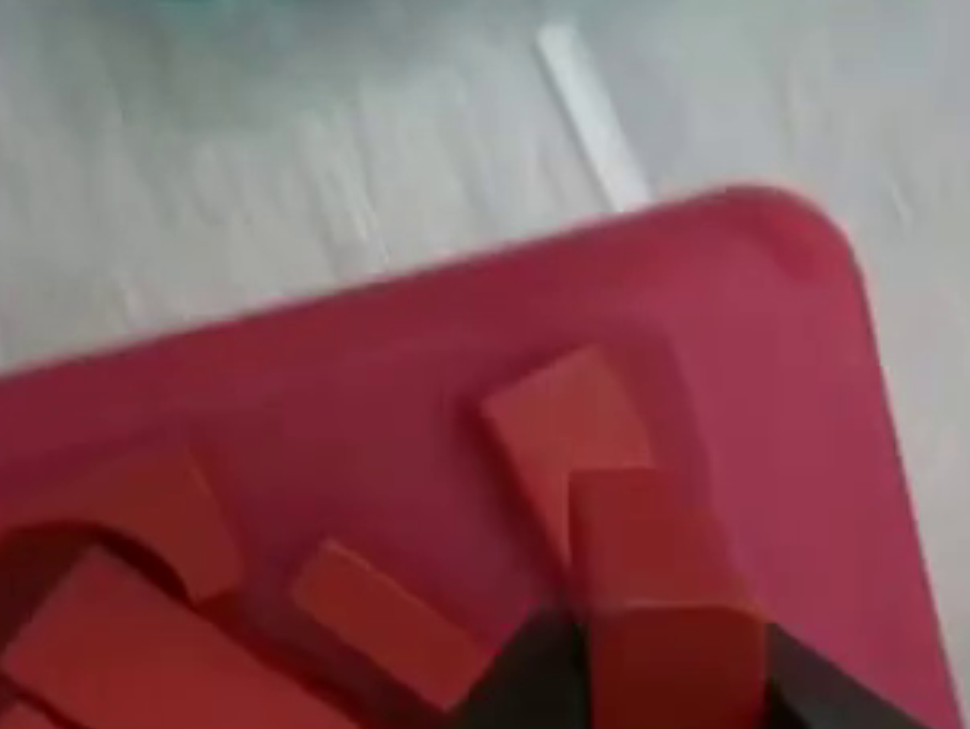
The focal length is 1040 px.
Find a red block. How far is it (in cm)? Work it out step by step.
Pixel: (676, 624)
Edge pixels: (593, 680), (766, 668)
Span in pixels = sqrt((766 - 593)^2 + (680 - 668)^2) = 173 px
True span: about 1.4 cm
Depth = focal length * true span / span in pixels = 1040 * 1.4 / 173 = 8.4 cm
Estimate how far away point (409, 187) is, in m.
0.22
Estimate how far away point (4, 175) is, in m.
0.20
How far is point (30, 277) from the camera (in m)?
0.21
